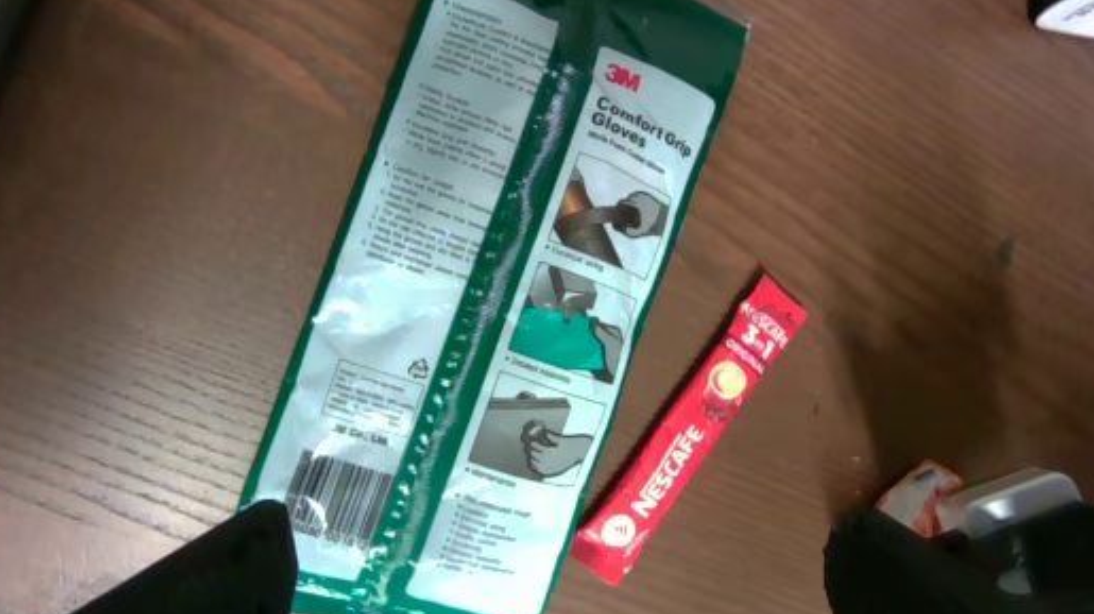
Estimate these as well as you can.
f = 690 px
**the barcode seen at [334, 493], width
1. 2.0 cm
2. 3.5 cm
3. 6.1 cm
4. 1.1 cm**
2

**Need depth of the barcode seen at [334, 493] from the camera.
1. 51.1 cm
2. 97.6 cm
3. 14.0 cm
4. 26.8 cm**
4

**Find the real distance, not the image one, between the green packet seen at [566, 71] and the barcode seen at [334, 493].
1. 9.8 cm
2. 73.4 cm
3. 19.2 cm
4. 37.5 cm**
3

